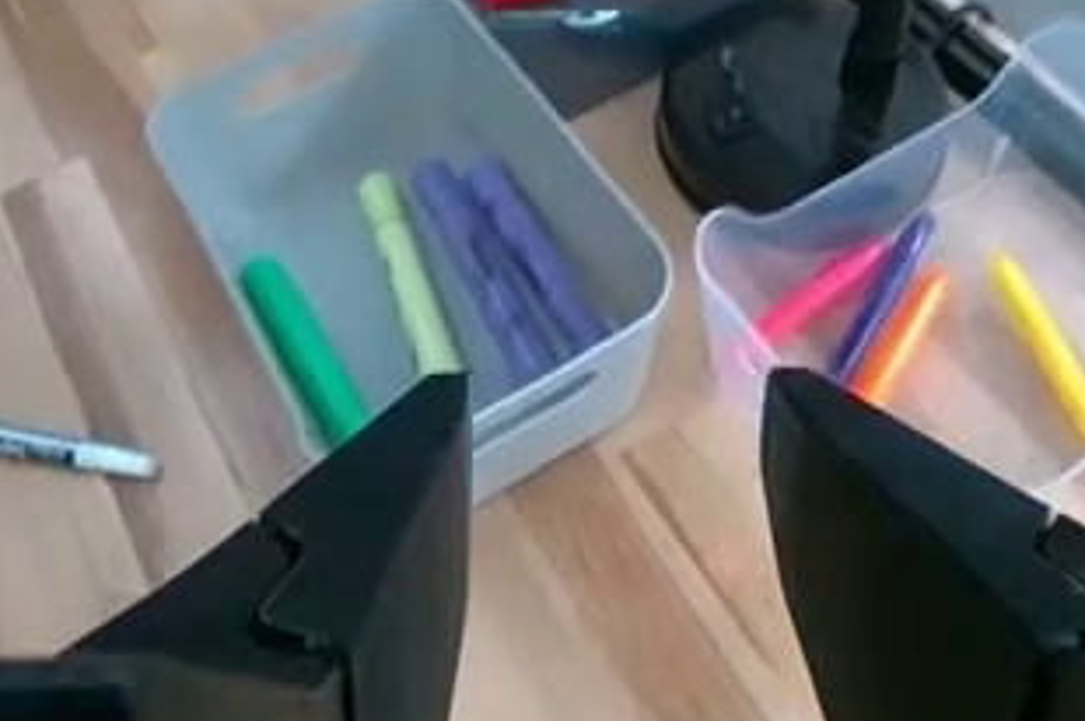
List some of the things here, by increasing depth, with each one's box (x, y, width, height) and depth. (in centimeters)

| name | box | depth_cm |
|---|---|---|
| orange marker | [850, 270, 98, 136] | 43.4 |
| yellow marker | [360, 172, 106, 202] | 44.7 |
| pink marker | [752, 238, 137, 108] | 45.4 |
| green marker | [238, 256, 130, 192] | 45.5 |
| purple marker | [830, 214, 104, 168] | 45.6 |
| purple marker | [413, 161, 143, 227] | 47.1 |
| purple marker | [466, 161, 143, 193] | 49.1 |

